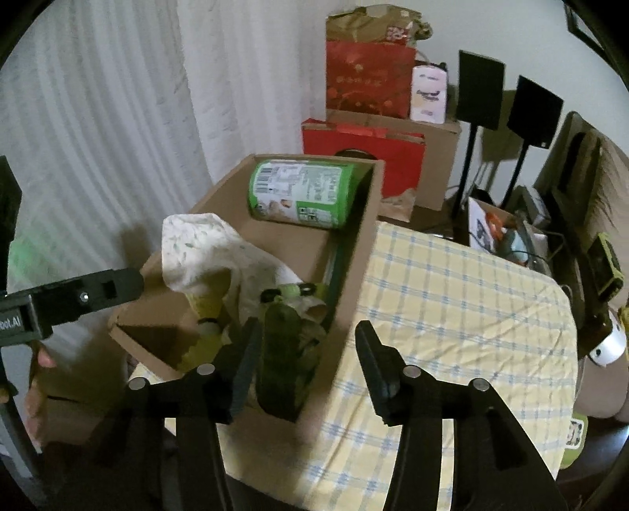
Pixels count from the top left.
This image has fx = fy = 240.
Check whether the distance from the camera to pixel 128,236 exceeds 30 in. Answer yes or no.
No.
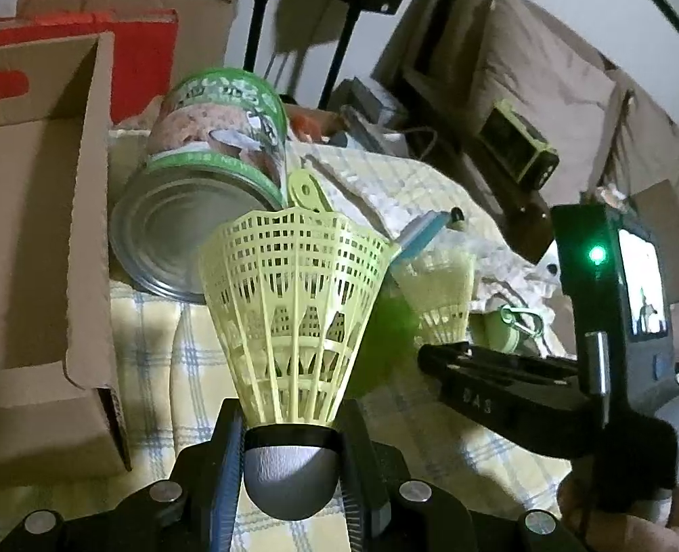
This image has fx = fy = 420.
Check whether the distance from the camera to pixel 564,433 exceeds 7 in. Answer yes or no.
No.
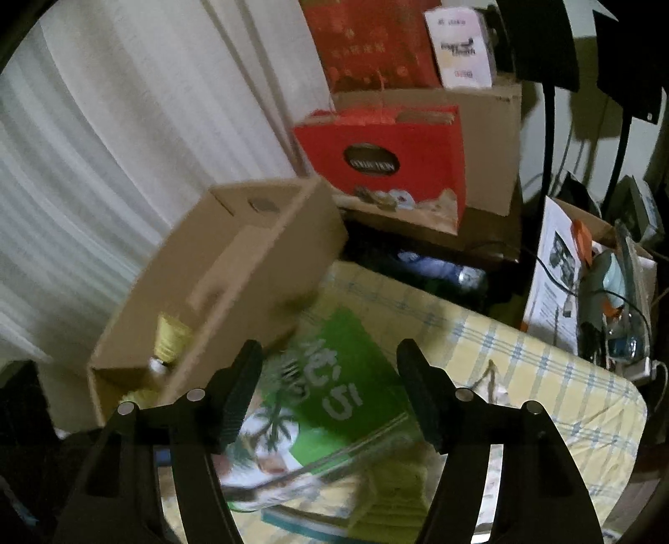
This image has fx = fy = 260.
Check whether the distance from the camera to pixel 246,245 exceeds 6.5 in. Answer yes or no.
Yes.
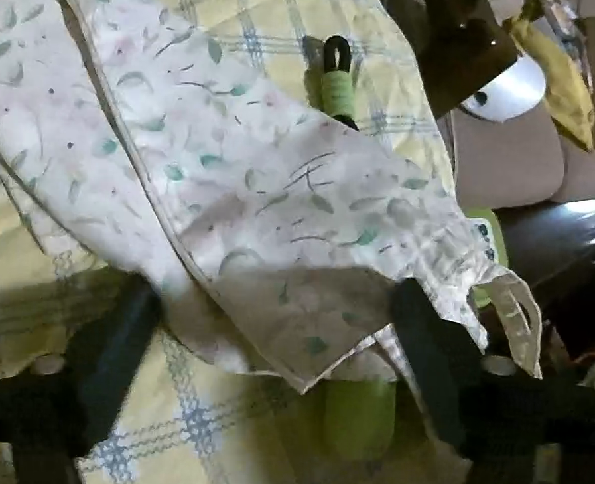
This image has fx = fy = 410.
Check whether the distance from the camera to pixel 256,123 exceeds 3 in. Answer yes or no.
Yes.
